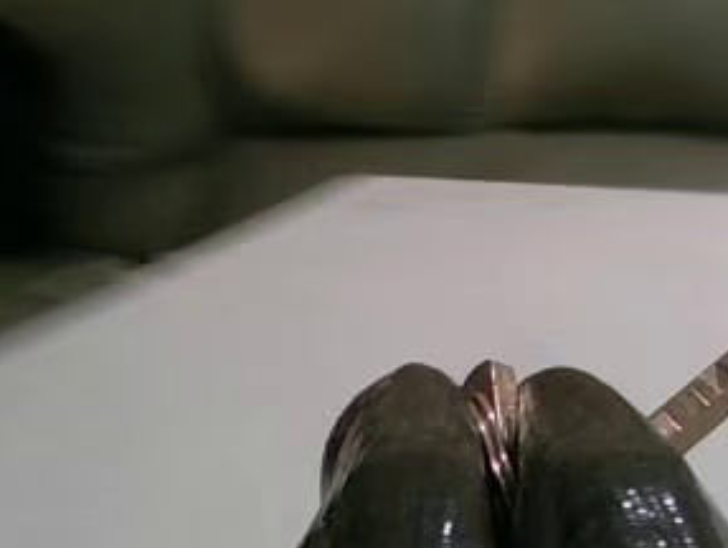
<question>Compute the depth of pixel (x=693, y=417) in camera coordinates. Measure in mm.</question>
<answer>It's about 108 millimeters away.</answer>
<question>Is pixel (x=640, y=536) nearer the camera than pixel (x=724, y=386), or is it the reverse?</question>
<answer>Pixel (x=640, y=536) is in front.</answer>
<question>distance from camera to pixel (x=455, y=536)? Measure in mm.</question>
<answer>About 67 millimeters.</answer>
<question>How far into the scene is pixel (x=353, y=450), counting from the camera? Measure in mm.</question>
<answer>Its depth is about 82 millimeters.</answer>
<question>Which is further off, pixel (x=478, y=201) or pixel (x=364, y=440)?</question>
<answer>Pixel (x=478, y=201), by depth.</answer>
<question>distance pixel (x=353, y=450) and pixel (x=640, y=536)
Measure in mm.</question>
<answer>It's about 26 millimeters.</answer>
